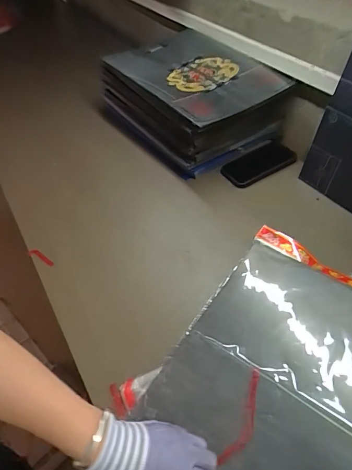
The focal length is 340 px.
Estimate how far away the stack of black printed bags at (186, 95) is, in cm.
83.3
